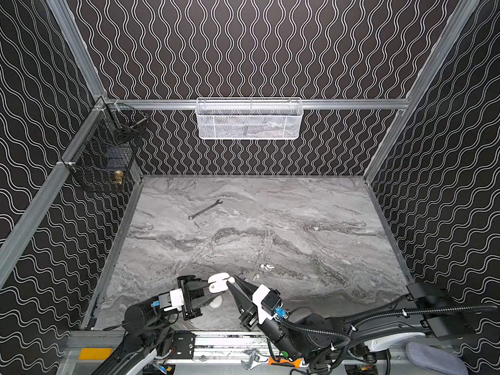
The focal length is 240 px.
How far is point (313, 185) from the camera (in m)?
1.200
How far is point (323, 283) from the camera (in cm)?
88.8
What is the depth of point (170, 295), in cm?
50.5
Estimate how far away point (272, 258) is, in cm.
94.9
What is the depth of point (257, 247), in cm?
98.2
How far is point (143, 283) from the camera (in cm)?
89.0
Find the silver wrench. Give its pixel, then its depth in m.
(189, 217), 1.070 m
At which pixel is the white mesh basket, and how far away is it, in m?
(231, 117), 0.611 m
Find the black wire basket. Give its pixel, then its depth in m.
(106, 156), 0.927 m
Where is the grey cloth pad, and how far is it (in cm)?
(439, 359), 71.4 cm
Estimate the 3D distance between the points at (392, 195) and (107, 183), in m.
1.219
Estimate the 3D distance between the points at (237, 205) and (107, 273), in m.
0.603
